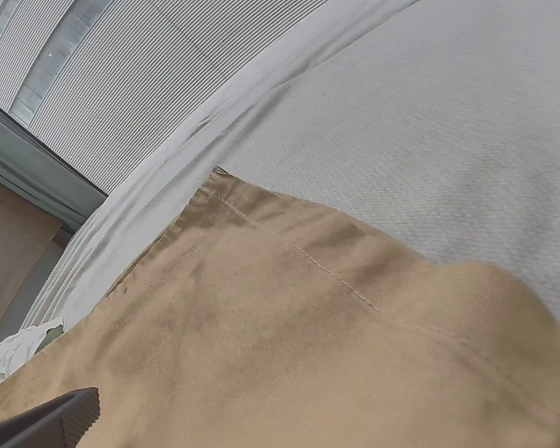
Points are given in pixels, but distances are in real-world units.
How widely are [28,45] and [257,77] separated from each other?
1088 millimetres

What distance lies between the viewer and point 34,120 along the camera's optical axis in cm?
88.3

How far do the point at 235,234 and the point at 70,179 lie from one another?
122.7cm

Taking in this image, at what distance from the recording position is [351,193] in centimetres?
13.4

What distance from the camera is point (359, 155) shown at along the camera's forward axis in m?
0.150

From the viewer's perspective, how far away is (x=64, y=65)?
80.7cm

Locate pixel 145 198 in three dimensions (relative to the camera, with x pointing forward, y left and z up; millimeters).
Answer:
(416, 219, 46)

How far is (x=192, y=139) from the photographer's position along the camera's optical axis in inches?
19.29

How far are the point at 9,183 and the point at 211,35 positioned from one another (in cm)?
107.2

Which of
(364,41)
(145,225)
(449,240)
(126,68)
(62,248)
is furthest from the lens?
(62,248)

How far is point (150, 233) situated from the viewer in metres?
0.288

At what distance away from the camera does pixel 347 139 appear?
0.167m

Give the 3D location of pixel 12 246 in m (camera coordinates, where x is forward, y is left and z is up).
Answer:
(0.780, 1.072, -0.065)

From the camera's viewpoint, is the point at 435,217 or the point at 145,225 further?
the point at 145,225

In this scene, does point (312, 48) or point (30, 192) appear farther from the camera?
point (30, 192)

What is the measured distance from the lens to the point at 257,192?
0.169 m

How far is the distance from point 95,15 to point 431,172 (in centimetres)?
123.9

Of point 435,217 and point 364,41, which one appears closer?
point 435,217

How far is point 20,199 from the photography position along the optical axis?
3.010 ft

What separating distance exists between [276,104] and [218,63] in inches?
33.10

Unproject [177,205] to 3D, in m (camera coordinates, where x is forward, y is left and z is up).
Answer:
(0.284, 0.111, 0.022)

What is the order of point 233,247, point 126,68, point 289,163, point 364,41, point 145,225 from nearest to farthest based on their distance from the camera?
1. point 233,247
2. point 289,163
3. point 364,41
4. point 145,225
5. point 126,68

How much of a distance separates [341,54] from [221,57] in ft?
2.747
